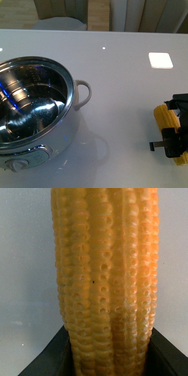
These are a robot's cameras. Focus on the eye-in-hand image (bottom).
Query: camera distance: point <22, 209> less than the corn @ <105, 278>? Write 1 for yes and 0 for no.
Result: 0
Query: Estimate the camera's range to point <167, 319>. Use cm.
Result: around 11.5 cm
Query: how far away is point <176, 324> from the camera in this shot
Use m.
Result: around 0.116 m
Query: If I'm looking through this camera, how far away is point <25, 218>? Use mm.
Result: around 103 mm
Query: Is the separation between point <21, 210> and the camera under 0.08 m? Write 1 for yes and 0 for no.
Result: 0
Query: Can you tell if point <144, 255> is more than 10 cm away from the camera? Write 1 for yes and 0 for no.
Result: 0
